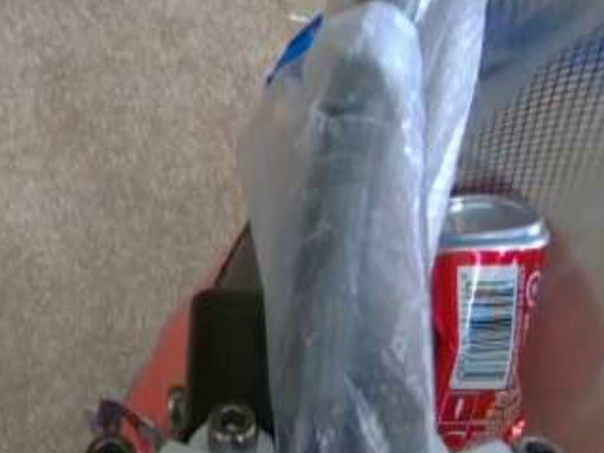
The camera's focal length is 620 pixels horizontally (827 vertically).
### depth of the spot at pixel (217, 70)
The depth of the spot at pixel (217, 70) is 53 centimetres.

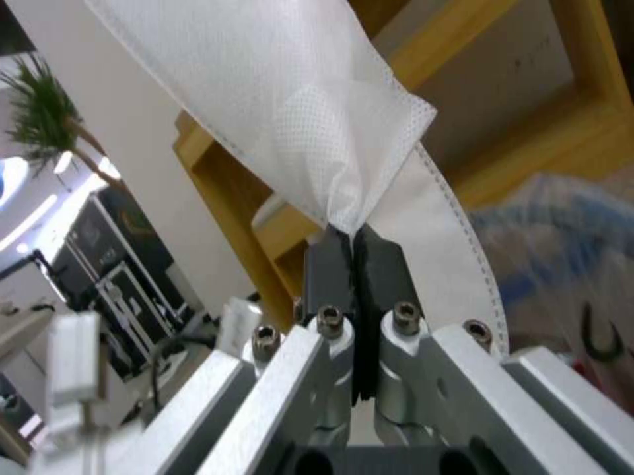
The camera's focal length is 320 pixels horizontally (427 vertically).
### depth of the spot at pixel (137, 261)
The depth of the spot at pixel (137, 261) is 260 centimetres.

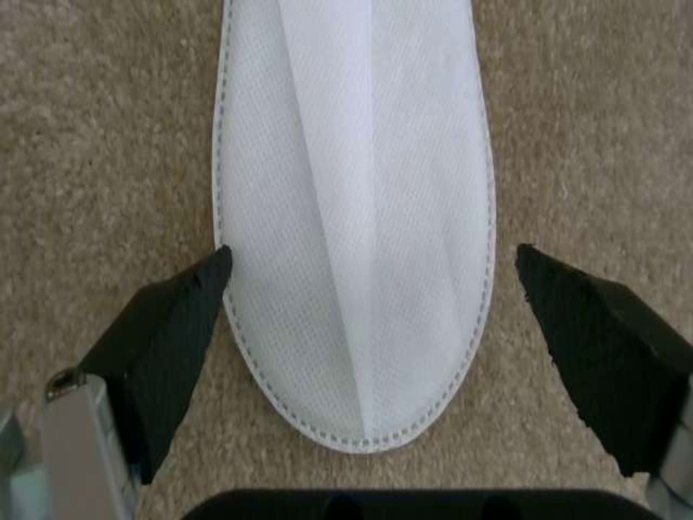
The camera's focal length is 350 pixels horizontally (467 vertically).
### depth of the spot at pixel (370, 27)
The depth of the spot at pixel (370, 27) is 13 centimetres.

